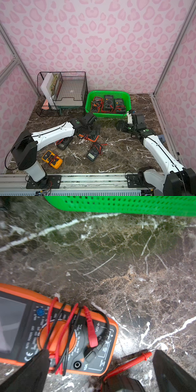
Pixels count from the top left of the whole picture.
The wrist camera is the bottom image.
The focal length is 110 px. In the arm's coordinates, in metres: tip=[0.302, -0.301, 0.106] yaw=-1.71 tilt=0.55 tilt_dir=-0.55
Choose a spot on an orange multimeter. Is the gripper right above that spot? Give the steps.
Orange multimeter: at (32, 326)
Spot straight below the gripper: (93, 339)
Offset right in the picture ≈ -0.072 m
Offset up in the picture ≈ 0.014 m
Picture right, in the arm's axes = (cos(yaw), sin(yaw)) = (cos(-1.71), sin(-1.71)) = (-0.139, -0.990)
Picture up, in the arm's axes = (-sin(yaw), cos(yaw)) = (0.990, -0.139)
Move = offset right · picture right + offset up · picture up = -0.072 · (-0.139, -0.990) + 0.014 · (0.990, -0.139) = (0.024, 0.069) m
Target = tip + move = (0.302, -0.301) + (0.024, 0.069) = (0.326, -0.232) m
Length of the move = √(0.024² + 0.069²) = 0.073 m
Lined up (within 0.02 m)? 0.073 ≥ 0.02, so no
